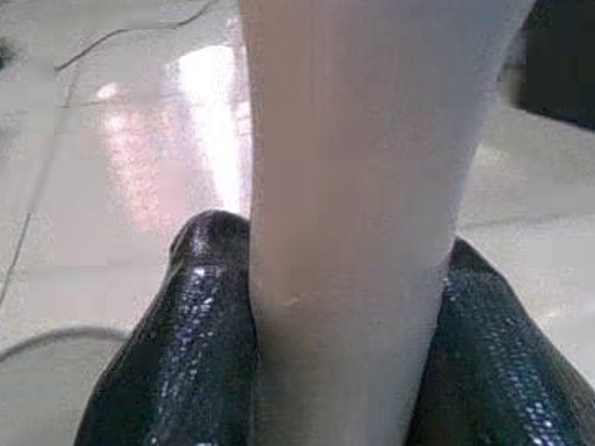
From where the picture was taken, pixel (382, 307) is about 0.064 meters away.
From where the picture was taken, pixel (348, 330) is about 0.065 meters away.
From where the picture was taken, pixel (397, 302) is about 0.064 meters away.
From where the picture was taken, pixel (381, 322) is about 0.065 meters away.
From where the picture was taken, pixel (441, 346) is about 0.073 meters away.
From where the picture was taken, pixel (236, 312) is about 0.067 meters away.
